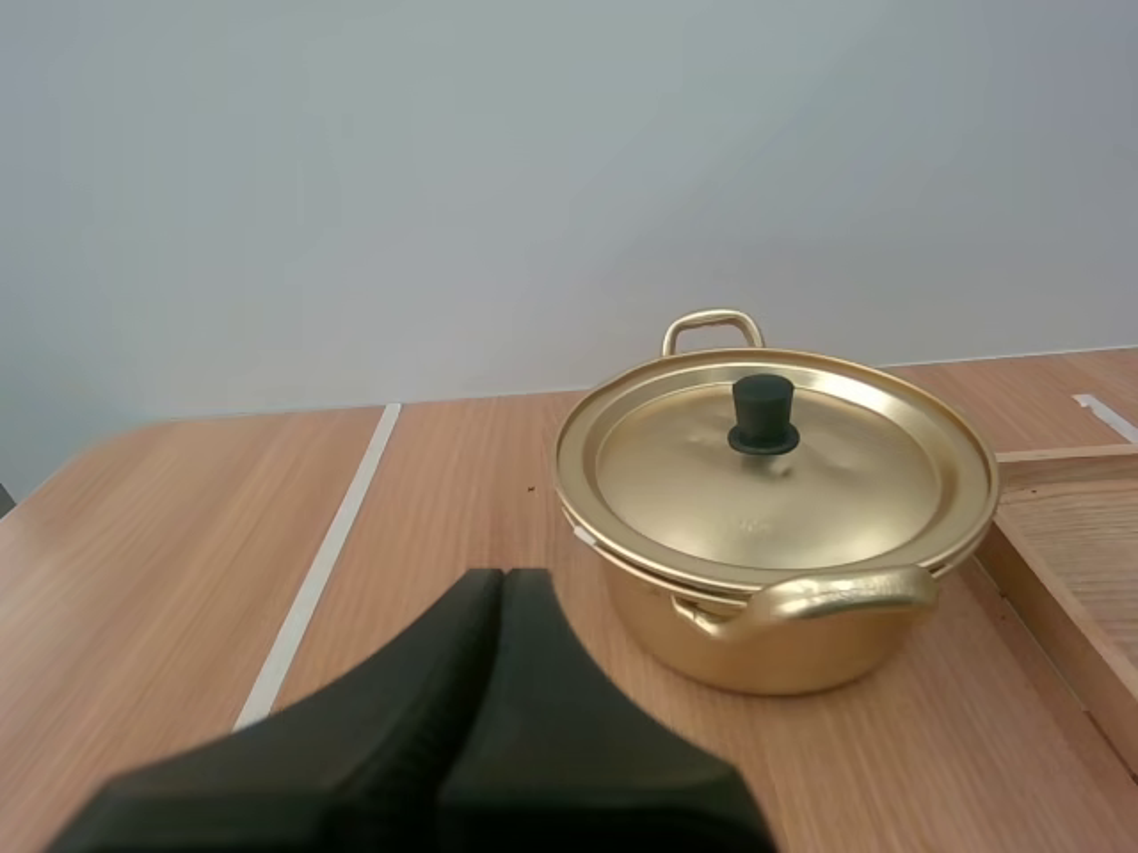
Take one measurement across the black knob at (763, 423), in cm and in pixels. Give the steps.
Physical size ≈ 3.2 cm
Edge pixels: (763, 374), (763, 455)
Apparent size = 455 − 374 = 81 px
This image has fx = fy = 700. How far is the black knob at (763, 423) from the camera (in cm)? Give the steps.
Distance from the camera = focal length × physical size ÷ apparent size = 700 × 3.2 ÷ 81 = 27.7 cm
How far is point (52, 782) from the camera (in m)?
0.256
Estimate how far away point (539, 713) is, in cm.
6.9
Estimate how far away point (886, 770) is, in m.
0.234
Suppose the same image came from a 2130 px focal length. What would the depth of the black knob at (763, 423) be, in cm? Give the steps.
Distance from the camera = focal length × physical size ÷ apparent size = 2130 × 3.2 ÷ 81 = 84.1 cm
